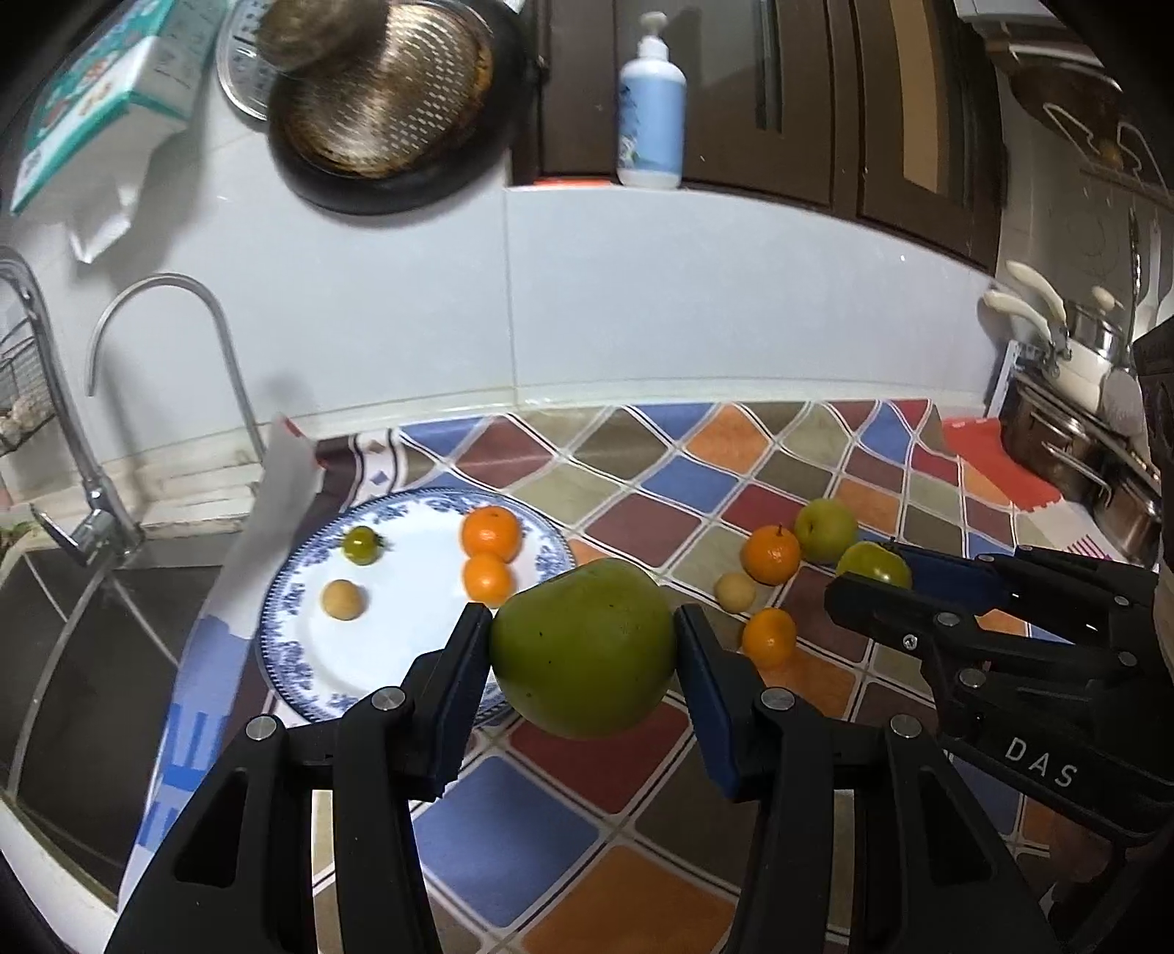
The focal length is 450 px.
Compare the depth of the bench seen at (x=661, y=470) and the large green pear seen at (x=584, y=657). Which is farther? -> bench
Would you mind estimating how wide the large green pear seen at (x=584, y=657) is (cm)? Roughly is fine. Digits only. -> 5
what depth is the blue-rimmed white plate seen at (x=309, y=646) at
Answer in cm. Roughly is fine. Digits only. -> 24
